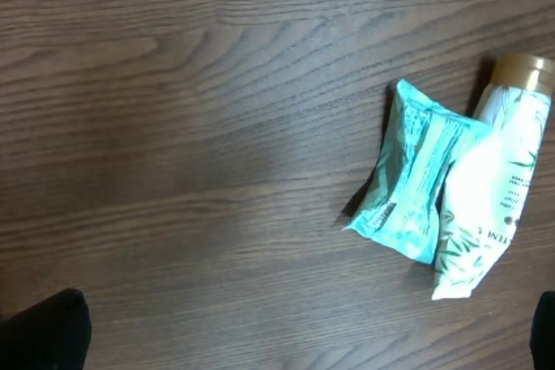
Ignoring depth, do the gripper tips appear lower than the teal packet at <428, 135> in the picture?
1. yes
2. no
1
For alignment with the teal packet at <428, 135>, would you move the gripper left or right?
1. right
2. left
1
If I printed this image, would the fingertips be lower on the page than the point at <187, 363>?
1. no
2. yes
1
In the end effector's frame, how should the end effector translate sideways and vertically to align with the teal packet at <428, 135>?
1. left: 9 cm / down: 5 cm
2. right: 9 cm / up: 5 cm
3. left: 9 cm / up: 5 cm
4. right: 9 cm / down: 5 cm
4
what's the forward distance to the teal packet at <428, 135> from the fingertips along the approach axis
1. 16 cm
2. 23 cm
2
